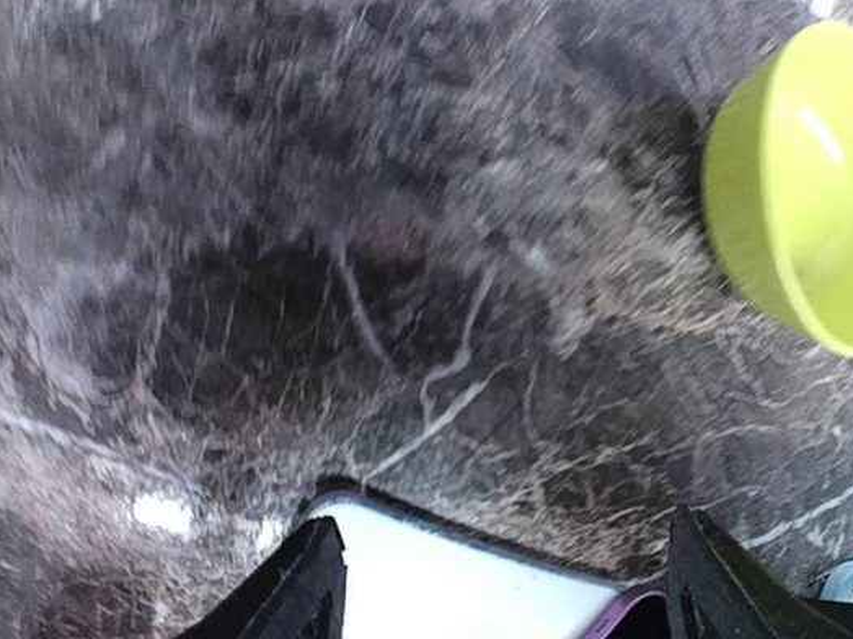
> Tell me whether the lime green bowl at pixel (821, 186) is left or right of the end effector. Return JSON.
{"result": "right"}
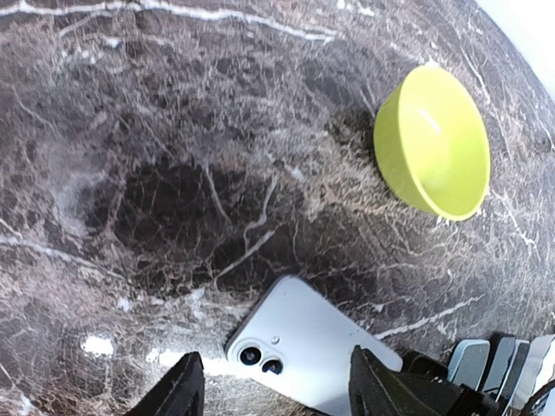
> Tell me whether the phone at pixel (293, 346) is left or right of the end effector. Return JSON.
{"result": "right"}
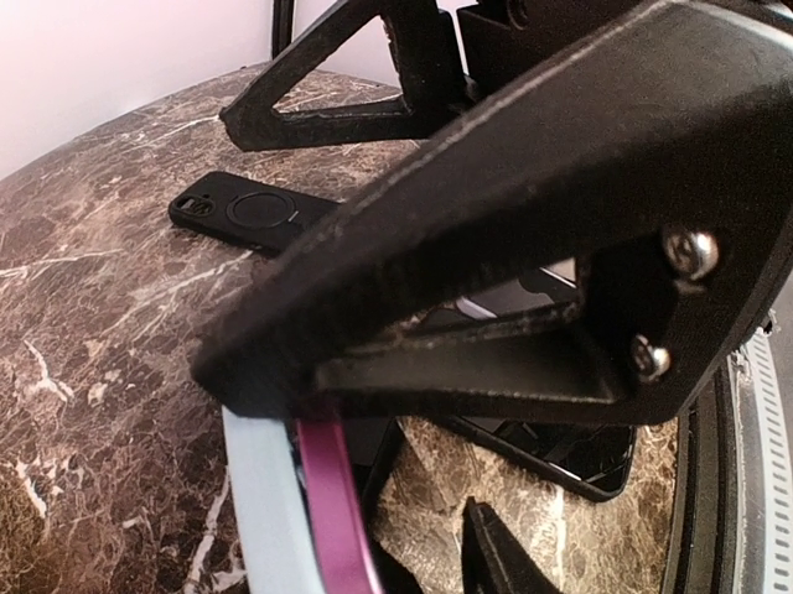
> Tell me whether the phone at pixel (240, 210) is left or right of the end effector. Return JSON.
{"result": "left"}
